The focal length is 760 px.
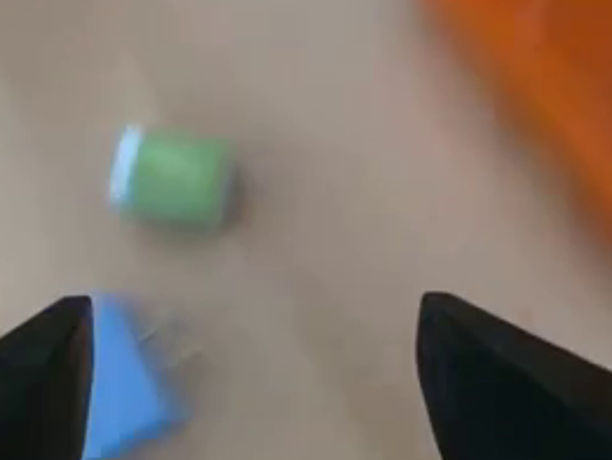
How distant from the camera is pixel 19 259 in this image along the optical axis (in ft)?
0.866

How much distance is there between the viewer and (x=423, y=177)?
0.254 m

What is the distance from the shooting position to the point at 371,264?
0.821ft

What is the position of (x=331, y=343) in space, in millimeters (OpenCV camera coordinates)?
(7, 36, 247)

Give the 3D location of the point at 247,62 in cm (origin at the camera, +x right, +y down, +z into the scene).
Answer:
(-2.1, -6.0, 26.8)

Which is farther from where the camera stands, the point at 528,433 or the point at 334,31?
the point at 334,31

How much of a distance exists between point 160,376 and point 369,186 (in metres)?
0.093

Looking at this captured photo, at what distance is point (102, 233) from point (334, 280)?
0.083 m

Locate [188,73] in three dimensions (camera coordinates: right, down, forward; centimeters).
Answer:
(-4.3, -5.6, 27.0)

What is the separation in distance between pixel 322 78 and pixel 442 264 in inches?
2.91

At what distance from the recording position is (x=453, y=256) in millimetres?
248

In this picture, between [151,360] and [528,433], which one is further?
[151,360]

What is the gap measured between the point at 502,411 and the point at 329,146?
179 mm

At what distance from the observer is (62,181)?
0.267 metres

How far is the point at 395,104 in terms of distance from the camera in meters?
0.259

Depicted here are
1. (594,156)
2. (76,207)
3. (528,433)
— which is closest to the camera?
(528,433)

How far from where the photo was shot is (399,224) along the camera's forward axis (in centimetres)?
25.2

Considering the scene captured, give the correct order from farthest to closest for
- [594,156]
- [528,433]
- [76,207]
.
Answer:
[76,207] > [594,156] > [528,433]

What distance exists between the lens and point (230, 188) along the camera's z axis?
0.852ft

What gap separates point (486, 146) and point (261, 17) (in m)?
0.090

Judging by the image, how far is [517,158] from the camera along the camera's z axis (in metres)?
0.251

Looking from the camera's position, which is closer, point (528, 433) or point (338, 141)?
point (528, 433)
